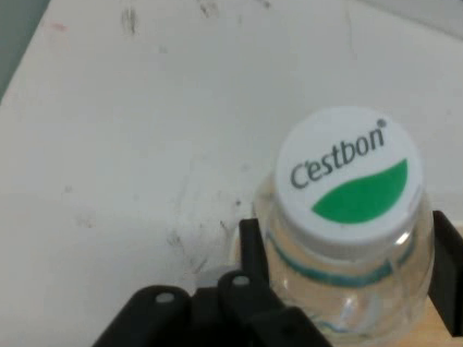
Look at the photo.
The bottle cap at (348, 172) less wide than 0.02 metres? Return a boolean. False
